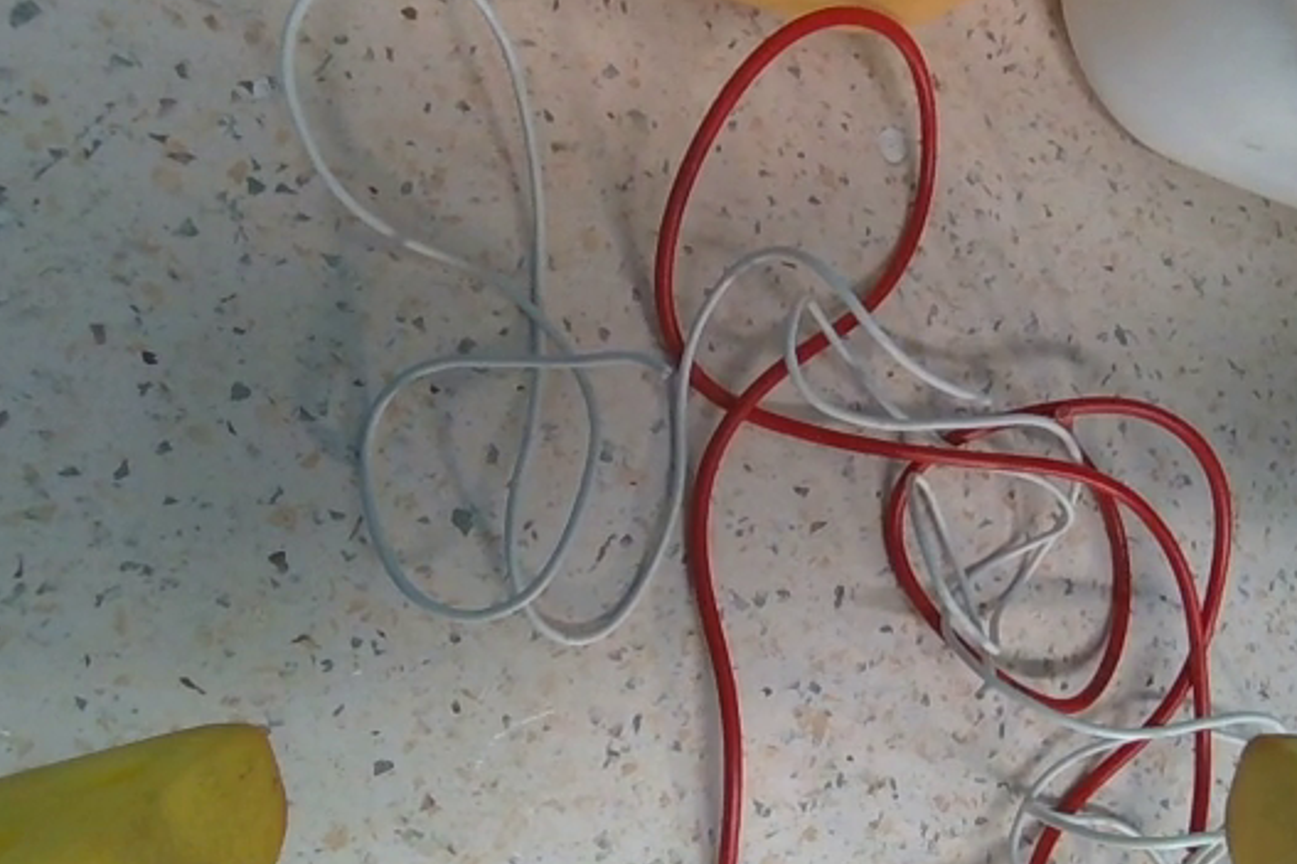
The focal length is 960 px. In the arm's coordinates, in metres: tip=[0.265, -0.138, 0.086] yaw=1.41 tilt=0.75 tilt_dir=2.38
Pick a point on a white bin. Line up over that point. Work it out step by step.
White bin: at (1217, 33)
Going straight down, the gripper lands at: (544, 687)
Offset right in the image ≈ 0.116 m
Offset up in the image ≈ 0.122 m
Image right, in the arm's axes = (cos(yaw), sin(yaw)) = (cos(1.41), sin(1.41)) = (0.160, 0.987)
Image up, in the arm's axes = (-sin(yaw), cos(yaw)) = (-0.987, 0.160)
Move = offset right · image right + offset up · image up = 0.116 · (0.160, 0.987) + 0.122 · (-0.987, 0.160) = (-0.102, 0.134) m
Goal = tip + move = (0.265, -0.138) + (-0.102, 0.134) = (0.163, -0.004) m
Distance to move = √((-0.102)² + 0.134²) = 0.168 m
Lined up before moving (within 0.02 m)? 0.168 ≥ 0.02, so no
